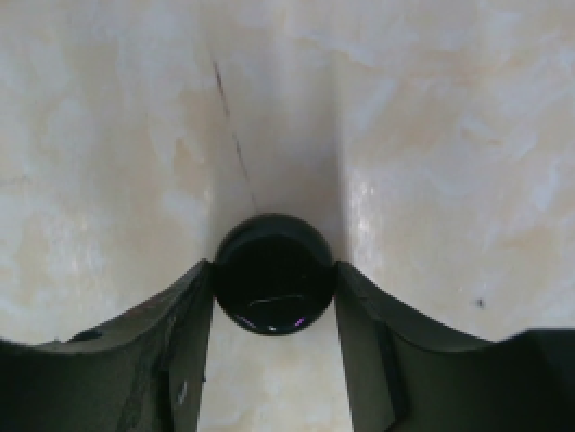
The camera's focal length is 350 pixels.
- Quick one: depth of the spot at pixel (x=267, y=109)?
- 0.140 metres
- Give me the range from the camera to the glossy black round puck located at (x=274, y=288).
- 0.131 metres
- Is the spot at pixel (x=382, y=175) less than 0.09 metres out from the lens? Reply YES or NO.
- NO
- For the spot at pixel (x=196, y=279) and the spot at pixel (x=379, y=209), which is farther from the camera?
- the spot at pixel (x=379, y=209)
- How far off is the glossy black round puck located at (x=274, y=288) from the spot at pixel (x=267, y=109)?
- 0.070 metres
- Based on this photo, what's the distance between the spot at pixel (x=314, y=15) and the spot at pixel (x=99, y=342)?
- 0.129 metres
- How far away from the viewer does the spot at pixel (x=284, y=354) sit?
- 0.163 metres
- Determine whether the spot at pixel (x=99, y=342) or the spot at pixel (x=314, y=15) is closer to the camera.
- the spot at pixel (x=99, y=342)
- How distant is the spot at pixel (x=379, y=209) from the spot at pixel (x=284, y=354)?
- 0.079 metres
